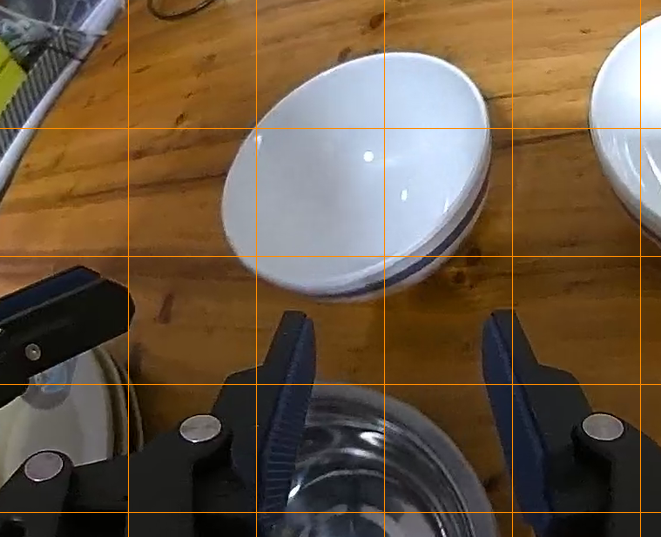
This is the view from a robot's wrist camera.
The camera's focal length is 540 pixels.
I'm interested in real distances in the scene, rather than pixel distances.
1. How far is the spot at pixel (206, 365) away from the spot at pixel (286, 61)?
My estimate is 224mm.
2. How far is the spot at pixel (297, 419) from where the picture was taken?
The spot at pixel (297, 419) sits about 101mm away.
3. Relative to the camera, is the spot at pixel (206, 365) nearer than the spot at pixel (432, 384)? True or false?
false
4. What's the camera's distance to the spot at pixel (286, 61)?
Looks like 365mm.
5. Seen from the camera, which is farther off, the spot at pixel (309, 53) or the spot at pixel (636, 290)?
It would be the spot at pixel (309, 53).
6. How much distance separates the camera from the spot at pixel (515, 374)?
94mm, roughly.
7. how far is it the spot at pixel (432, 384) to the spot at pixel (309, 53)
That's roughly 254mm.
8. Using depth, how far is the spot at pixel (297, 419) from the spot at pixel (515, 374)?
Around 42mm.
